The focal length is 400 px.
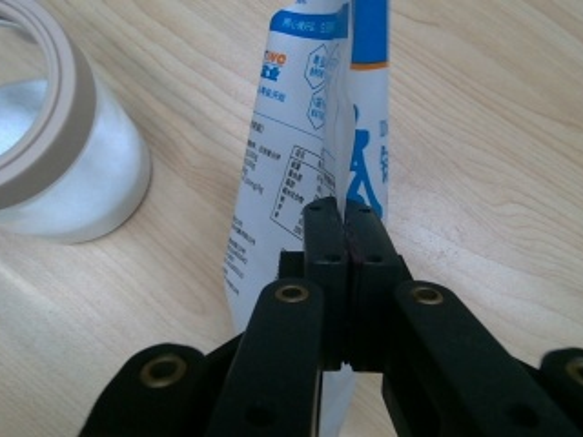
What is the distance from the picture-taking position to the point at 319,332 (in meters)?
0.063

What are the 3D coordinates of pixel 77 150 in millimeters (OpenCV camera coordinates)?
(-75, -24, 141)

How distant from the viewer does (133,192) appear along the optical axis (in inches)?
8.00

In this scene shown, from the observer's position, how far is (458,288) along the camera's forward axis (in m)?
0.218

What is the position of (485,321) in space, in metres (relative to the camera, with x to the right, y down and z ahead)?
(0.108, 0.057, 0.216)

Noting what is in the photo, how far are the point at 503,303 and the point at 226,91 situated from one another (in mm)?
200

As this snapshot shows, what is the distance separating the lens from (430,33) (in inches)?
9.81

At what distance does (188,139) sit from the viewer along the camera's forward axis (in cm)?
22.7

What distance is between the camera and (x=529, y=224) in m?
0.228

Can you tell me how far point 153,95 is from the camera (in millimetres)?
231

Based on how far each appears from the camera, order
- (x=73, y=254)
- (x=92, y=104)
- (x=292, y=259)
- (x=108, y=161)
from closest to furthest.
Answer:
(x=292, y=259) → (x=92, y=104) → (x=108, y=161) → (x=73, y=254)

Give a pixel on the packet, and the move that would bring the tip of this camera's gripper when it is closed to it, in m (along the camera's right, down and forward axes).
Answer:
(310, 148), offset (-0.006, -0.031, 0.024)

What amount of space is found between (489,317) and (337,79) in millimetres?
167

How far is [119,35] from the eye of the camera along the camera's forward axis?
237 mm

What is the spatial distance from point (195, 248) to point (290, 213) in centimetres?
8.6

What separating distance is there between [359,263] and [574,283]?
8.24 inches

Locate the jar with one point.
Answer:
(17, 137)

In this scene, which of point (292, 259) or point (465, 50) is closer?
point (292, 259)

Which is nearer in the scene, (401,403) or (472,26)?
(401,403)
